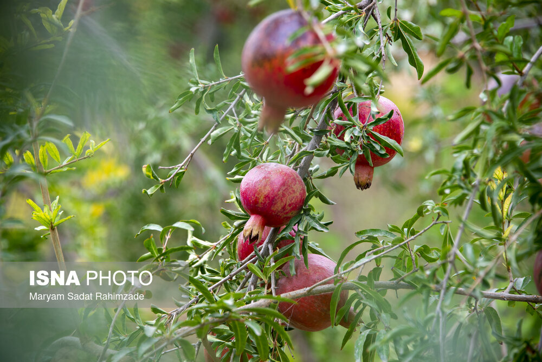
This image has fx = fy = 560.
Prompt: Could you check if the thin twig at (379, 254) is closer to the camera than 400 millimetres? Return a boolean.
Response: false

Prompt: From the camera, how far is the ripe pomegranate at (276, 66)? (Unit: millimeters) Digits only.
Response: 425

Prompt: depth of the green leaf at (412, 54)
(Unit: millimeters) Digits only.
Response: 632

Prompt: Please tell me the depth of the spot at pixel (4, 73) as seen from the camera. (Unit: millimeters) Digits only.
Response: 607

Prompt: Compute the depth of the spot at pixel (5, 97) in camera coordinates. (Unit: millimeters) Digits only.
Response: 603

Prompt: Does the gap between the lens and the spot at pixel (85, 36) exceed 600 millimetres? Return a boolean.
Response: true

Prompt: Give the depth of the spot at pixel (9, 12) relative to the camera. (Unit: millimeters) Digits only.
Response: 622

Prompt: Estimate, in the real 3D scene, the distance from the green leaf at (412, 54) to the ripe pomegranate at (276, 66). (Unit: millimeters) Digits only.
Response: 265

